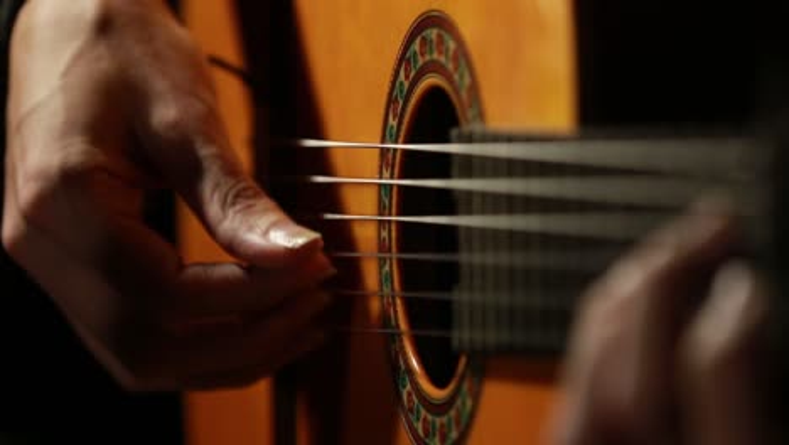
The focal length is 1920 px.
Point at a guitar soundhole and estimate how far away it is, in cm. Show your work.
Pixel: (429, 236)
Edge pixels: (429, 91), (435, 385)
Apparent size = sqrt((435 - 429)^2 + (385 - 91)^2) = 294 px
Physical size: about 8.5 cm
Distance = focal length * physical size / apparent size = 1920 * 8.5 / 294 = 55.5 cm
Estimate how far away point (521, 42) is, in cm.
48.3
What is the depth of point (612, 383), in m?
0.40
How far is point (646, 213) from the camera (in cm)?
41.3
